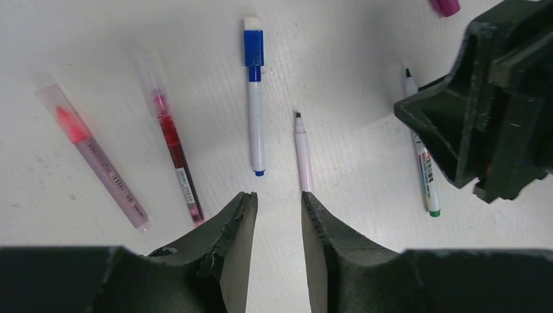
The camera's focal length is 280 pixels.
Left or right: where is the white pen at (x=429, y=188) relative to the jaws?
right
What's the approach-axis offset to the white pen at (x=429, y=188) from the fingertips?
approx. 57 millimeters
